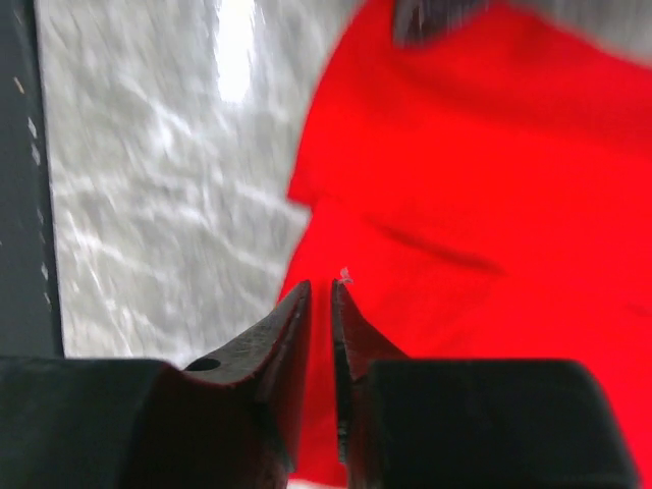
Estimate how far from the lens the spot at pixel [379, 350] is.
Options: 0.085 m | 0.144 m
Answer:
0.085 m
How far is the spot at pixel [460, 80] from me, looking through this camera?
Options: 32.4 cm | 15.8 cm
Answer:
15.8 cm
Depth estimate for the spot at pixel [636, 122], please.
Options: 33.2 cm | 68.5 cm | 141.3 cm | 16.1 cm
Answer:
16.1 cm
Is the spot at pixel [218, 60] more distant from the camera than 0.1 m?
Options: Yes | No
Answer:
Yes
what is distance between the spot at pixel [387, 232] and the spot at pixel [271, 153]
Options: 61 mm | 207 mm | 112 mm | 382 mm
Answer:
61 mm
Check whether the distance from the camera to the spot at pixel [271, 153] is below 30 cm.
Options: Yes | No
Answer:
Yes
